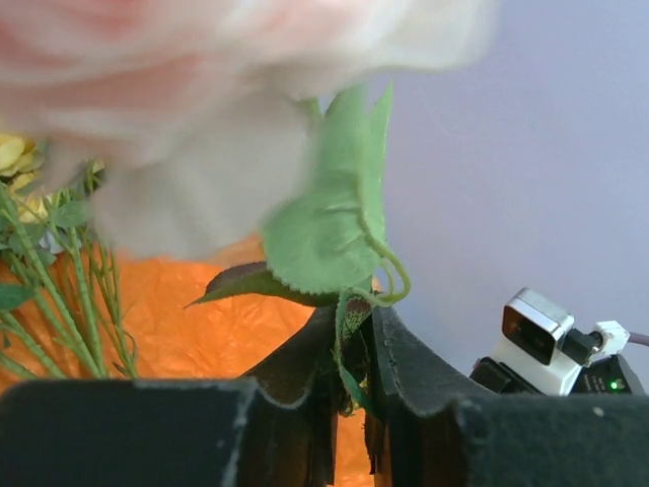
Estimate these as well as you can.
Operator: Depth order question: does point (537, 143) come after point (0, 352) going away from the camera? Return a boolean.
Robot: true
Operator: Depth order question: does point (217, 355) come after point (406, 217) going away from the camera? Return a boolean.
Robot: false
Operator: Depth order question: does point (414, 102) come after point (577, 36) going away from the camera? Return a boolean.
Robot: true
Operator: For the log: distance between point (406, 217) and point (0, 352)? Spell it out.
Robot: sixty-six centimetres
